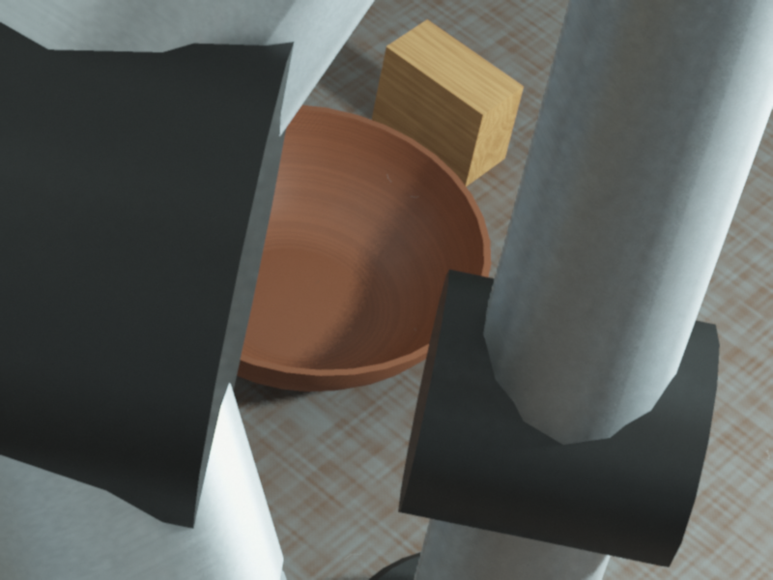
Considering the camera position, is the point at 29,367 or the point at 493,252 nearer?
the point at 29,367

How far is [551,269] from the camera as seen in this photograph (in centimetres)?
73.3

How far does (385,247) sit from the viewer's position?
1.09 m

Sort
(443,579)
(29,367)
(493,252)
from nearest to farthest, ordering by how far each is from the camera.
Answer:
(29,367) < (443,579) < (493,252)

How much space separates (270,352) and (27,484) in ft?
2.18

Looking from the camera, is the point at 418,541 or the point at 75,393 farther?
the point at 418,541

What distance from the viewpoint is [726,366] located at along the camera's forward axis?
1.08 metres

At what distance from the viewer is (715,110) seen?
0.68 metres

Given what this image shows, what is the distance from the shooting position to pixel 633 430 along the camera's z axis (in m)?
0.78

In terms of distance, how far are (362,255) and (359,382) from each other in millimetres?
105

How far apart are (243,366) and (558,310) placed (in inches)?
10.68

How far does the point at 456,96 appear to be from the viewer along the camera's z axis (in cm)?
110.8

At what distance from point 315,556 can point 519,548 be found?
0.18 m

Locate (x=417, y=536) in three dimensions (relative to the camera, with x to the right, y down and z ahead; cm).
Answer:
(1.3, 9.8, 99.7)

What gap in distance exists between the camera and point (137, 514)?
0.39 meters

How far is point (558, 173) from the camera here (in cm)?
71.1

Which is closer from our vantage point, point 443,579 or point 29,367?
point 29,367

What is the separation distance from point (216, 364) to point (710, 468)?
0.70 m

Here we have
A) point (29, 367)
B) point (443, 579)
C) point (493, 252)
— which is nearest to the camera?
point (29, 367)

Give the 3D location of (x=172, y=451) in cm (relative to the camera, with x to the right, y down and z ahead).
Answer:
(-3.2, 2.4, 37.3)

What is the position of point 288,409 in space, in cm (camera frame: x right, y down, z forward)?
(-4.0, 4.9, 103.1)

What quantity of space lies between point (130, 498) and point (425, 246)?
0.70 m

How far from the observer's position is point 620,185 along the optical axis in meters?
0.70
